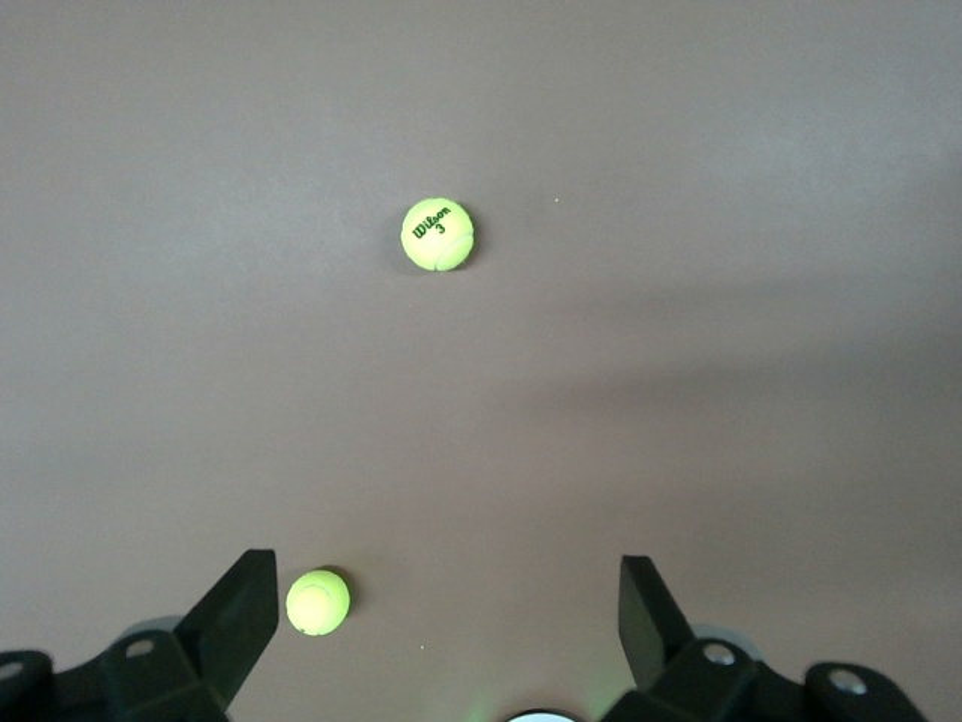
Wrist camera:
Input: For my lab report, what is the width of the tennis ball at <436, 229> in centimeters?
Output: 6.6 cm
